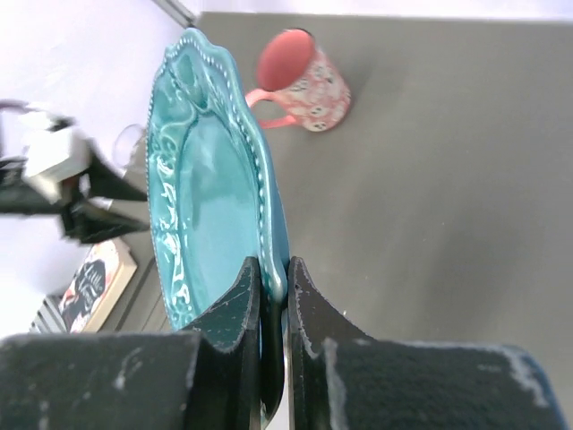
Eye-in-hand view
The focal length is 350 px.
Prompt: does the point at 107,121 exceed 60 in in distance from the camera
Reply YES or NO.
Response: NO

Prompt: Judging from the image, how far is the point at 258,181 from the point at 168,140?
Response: roughly 12.6 cm

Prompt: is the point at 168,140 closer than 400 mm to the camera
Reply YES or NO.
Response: YES

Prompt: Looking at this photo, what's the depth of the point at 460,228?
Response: roughly 38.5 cm

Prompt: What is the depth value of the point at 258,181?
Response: roughly 12.1 cm

